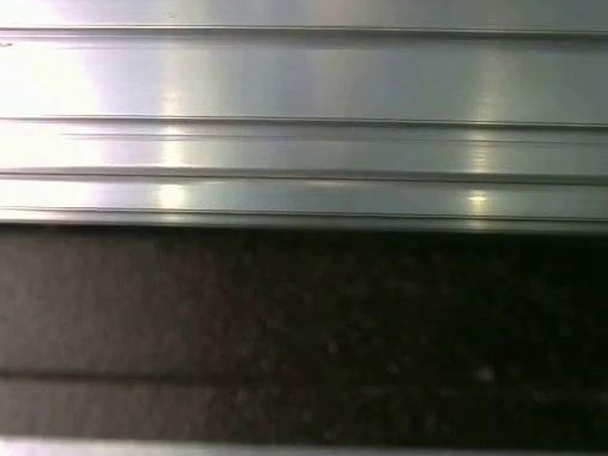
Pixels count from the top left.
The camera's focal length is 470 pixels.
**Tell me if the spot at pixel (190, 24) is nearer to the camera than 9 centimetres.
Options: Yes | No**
No

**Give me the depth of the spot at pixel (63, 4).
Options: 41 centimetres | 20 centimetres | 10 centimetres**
20 centimetres

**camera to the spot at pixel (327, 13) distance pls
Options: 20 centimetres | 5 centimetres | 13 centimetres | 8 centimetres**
20 centimetres

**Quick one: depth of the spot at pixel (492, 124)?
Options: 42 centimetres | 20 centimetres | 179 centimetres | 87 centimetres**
20 centimetres

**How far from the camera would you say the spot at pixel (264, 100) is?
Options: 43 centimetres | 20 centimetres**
20 centimetres

